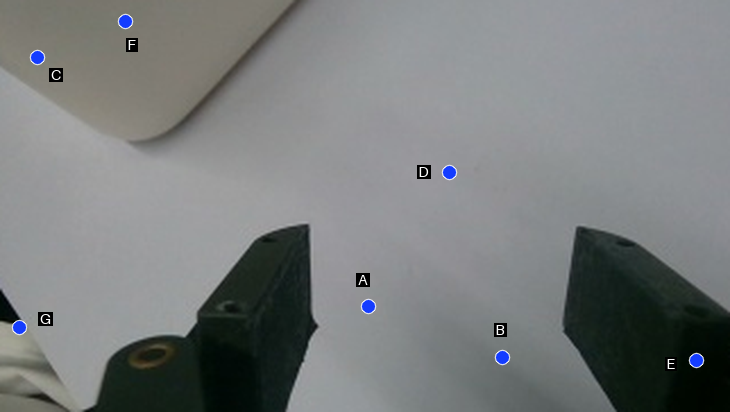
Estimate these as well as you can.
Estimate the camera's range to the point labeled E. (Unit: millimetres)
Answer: 66 mm.
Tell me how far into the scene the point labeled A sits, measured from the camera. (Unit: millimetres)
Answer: 180 mm.
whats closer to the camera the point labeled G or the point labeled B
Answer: The point labeled B.
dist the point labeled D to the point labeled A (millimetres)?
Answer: 60 mm.
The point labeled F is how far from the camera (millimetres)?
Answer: 207 mm.
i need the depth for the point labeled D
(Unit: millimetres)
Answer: 191 mm.
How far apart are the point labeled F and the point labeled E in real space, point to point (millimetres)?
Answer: 223 mm.
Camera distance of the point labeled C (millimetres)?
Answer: 198 mm.
